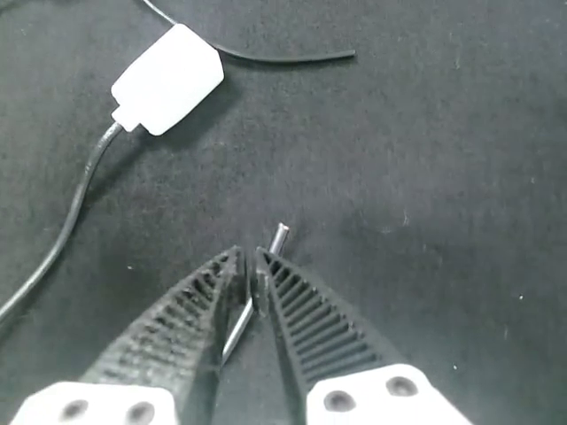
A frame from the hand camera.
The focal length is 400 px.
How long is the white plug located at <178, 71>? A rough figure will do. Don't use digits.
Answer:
Six centimetres.
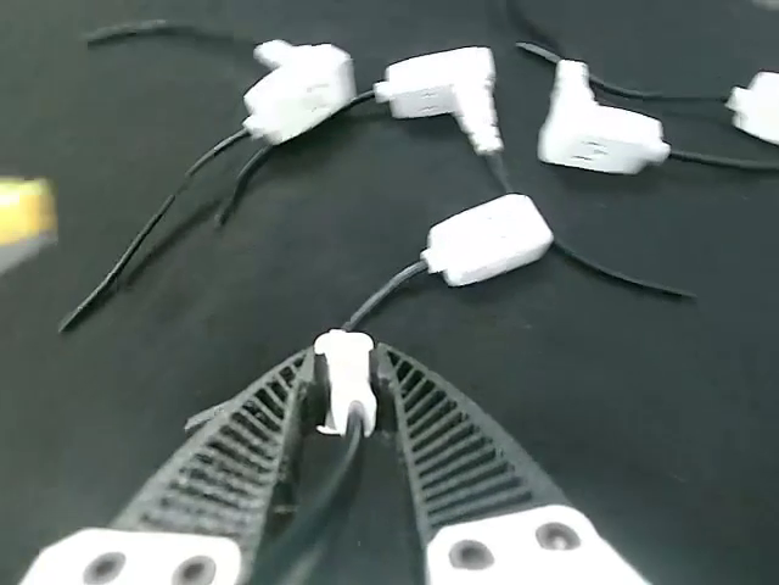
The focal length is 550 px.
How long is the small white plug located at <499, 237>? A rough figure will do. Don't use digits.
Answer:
Six centimetres.
